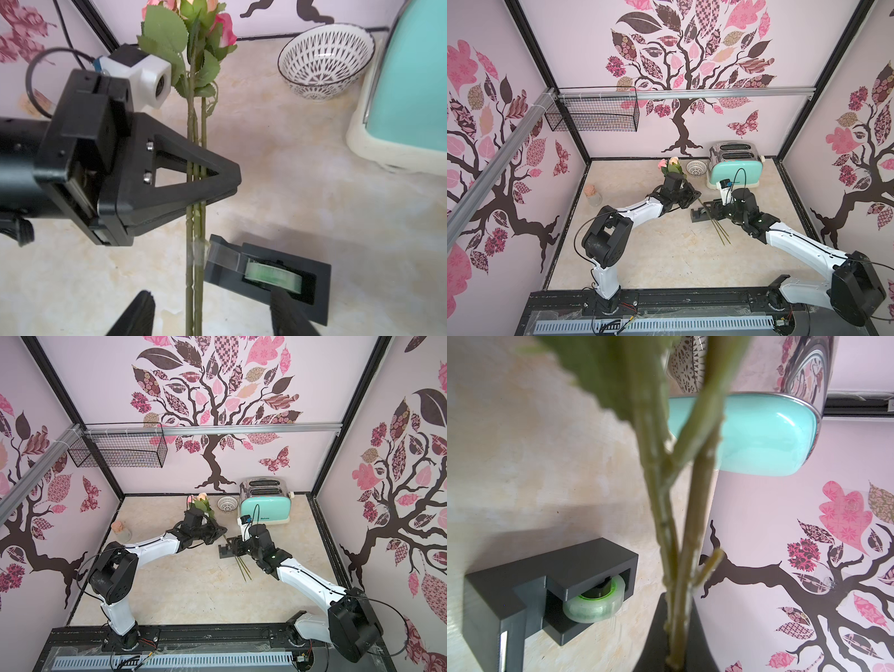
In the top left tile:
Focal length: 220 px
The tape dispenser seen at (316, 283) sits 4.8 inches from the gripper's fingertips.
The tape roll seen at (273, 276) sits 4.0 inches from the gripper's fingertips.
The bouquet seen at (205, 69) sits 7.3 inches from the gripper's fingertips.
